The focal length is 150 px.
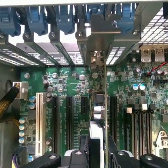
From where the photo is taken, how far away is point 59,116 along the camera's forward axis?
22.1 centimetres

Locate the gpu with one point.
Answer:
(104,88)

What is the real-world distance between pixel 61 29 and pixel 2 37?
0.049m

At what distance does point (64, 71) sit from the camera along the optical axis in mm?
226

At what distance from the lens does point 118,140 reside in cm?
21.6

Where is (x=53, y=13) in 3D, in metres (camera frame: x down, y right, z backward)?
(-0.050, -0.021, -0.108)

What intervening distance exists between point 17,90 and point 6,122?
2.16 inches

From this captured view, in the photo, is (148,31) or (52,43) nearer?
(52,43)

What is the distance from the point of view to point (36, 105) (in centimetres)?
21.2

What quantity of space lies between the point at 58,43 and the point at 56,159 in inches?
3.29

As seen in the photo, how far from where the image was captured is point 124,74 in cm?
22.1

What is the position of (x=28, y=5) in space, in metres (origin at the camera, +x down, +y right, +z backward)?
(-0.039, -0.028, -0.076)

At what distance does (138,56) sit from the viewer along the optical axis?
21.2cm

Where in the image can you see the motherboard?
(69, 84)

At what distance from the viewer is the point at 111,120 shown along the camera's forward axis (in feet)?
0.708

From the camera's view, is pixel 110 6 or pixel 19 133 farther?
pixel 19 133

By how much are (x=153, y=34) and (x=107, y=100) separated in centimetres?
10.3

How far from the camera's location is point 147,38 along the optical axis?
166 mm

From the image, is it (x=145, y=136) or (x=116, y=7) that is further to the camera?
(x=145, y=136)
